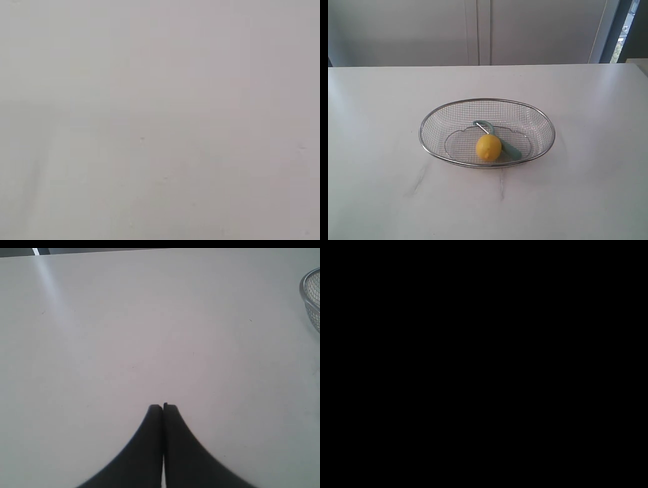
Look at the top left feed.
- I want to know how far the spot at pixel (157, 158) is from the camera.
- Approx. 0.429 meters
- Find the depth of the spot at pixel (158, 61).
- Approx. 0.548 meters
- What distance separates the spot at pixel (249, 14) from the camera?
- Approx. 0.641 meters
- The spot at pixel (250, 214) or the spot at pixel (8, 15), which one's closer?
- The spot at pixel (250, 214)
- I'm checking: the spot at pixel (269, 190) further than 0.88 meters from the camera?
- No
